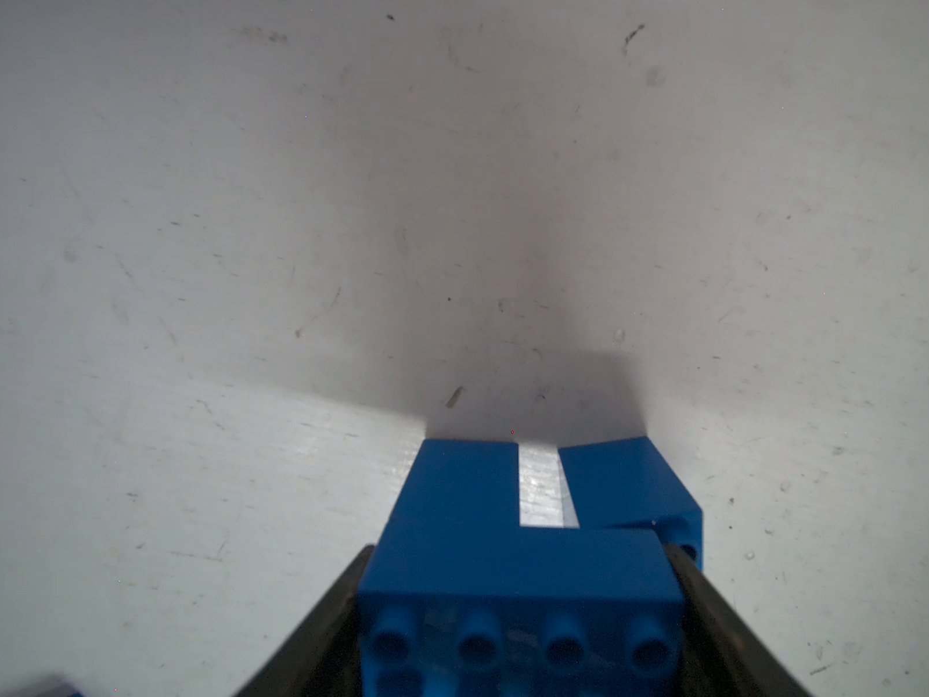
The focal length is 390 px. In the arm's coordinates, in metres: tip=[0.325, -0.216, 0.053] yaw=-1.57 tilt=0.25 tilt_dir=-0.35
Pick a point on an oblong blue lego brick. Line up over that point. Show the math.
Oblong blue lego brick: at (516, 574)
Going straight down, the gripper lands at: (506, 469)
Gap right in the picture ~ -0.002 m
Gap up in the picture ~ 0.011 m, after correcting for the viewing angle (in raw pixels, the point is below the landing spot)
Picture right, in the arm's axes = (cos(yaw), sin(yaw)) = (cos(-1.57), sin(-1.57)) = (0.001, -1.000)
Picture up, in the arm's axes = (-sin(yaw), cos(yaw)) = (1.000, 0.001)
Move = gap right * picture right + gap up * picture up = -0.002 * (0.001, -1.000) + 0.011 * (1.000, 0.001) = (0.011, 0.002) m
Target = tip + move = (0.325, -0.216) + (0.011, 0.002) = (0.336, -0.214) m
Length of the move = sqrt(0.011**2 + 0.002**2) = 0.011 m
Lined up to begin with (within 0.02 m)? 0.011 < 0.02, so yes
